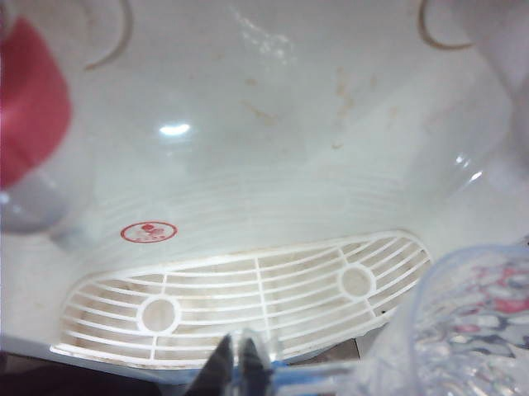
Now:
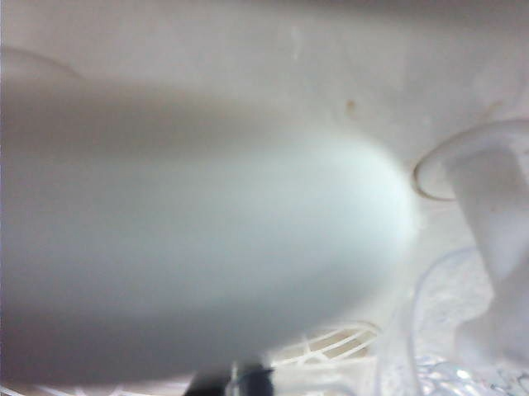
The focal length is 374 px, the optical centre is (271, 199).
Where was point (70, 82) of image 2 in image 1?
out of view
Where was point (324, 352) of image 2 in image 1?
[362, 262]
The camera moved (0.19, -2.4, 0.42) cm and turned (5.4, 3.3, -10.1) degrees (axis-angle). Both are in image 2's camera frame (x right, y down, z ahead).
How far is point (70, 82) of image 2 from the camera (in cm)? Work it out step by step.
In image 1: out of view, so can't triangulate
Estimated depth ≈ 7.5 cm
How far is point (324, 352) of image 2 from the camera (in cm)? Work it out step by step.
In image 1: (362, 262)
Lens distortion: small
Corrected for the turn = (362, 262) rotated by (-5.4, -3.3, 10.1) degrees = (326, 311)
Shift in y = 311 - 352 = -41 px
Pixels from centre = 311 - 199 = 112 px
Depth = (focal length * move down - pixels from centre * move ahead) / shift = (374 * (-2.4) - 112 * 0.42) / (-41) = (-897.6 - 47.04) / (-41) = -944.64 / (-41) = 23.0 cm
